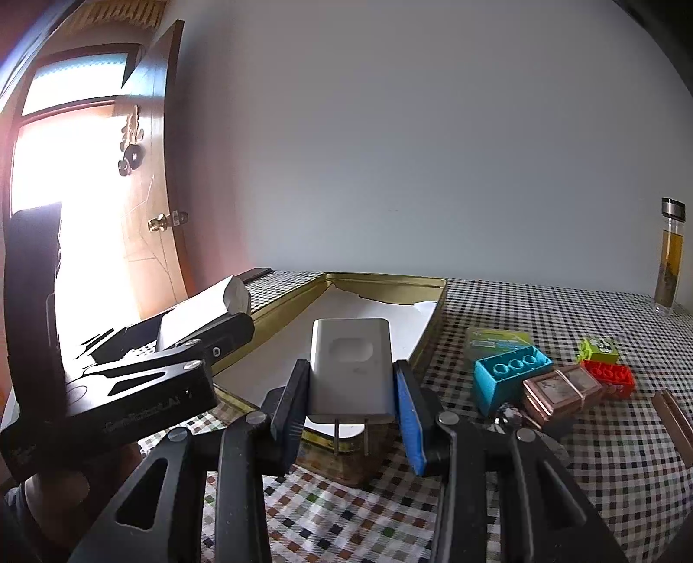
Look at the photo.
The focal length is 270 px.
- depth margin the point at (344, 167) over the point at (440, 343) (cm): 24.5
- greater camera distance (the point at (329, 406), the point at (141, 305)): point at (141, 305)
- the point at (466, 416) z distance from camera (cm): 18.5
